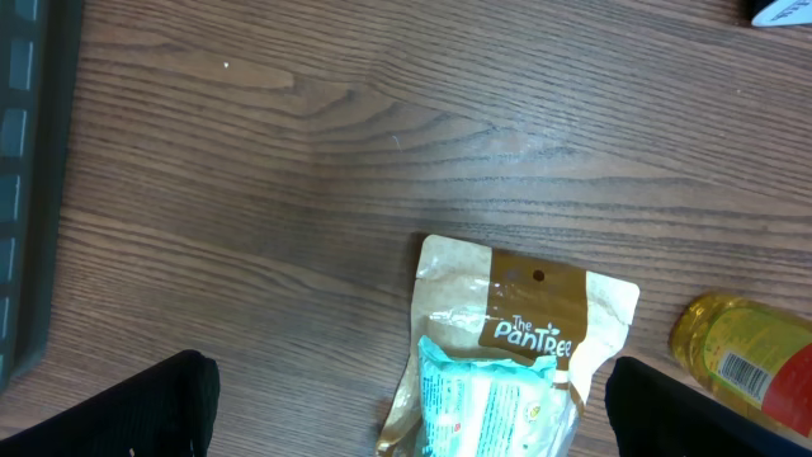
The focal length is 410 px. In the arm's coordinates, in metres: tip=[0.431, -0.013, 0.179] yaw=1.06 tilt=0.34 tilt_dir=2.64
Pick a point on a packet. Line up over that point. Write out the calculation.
Packet: at (505, 305)
Spot straight below the gripper: (406, 247)
Gap right in the image ~ 0.058 m
Gap up in the image ~ -0.028 m
Image right, in the arm's axes = (cos(yaw), sin(yaw)) = (cos(1.06), sin(1.06)) = (0.489, 0.872)
Image up, in the arm's axes = (-sin(yaw), cos(yaw)) = (-0.872, 0.489)
Move = gap right * image right + gap up * image up = 0.058 * (0.489, 0.872) + (-0.028) * (-0.872, 0.489) = (0.053, 0.037) m
Target = tip + move = (0.431, -0.013) + (0.053, 0.037) = (0.484, 0.024) m
Distance to move = sqrt(0.053**2 + 0.037**2) = 0.065 m
Lined up to begin with (within 0.02 m)? 0.065 >= 0.02, so no
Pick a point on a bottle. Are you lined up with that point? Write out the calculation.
Bottle: at (740, 340)
Spot straight below the gripper: (406, 247)
Gap right in the image ~ 0.191 m
Gap up in the image ~ -0.043 m
Image right, in the arm's axes = (cos(yaw), sin(yaw)) = (cos(1.06), sin(1.06)) = (0.489, 0.872)
Image up, in the arm's axes = (-sin(yaw), cos(yaw)) = (-0.872, 0.489)
Move = gap right * image right + gap up * image up = 0.191 * (0.489, 0.872) + (-0.043) * (-0.872, 0.489) = (0.131, 0.146) m
Target = tip + move = (0.431, -0.013) + (0.131, 0.146) = (0.562, 0.133) m
Distance to move = sqrt(0.131**2 + 0.146**2) = 0.196 m
Lined up (within 0.02 m)? 0.196 >= 0.02, so no
